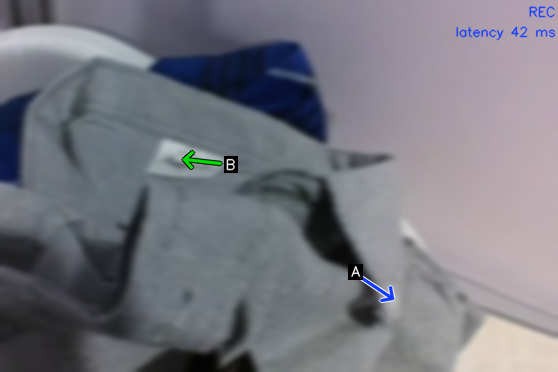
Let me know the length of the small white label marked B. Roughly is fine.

Approximately 31 mm

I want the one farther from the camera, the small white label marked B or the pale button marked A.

The small white label

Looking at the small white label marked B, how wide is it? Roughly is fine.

Approximately 15 mm

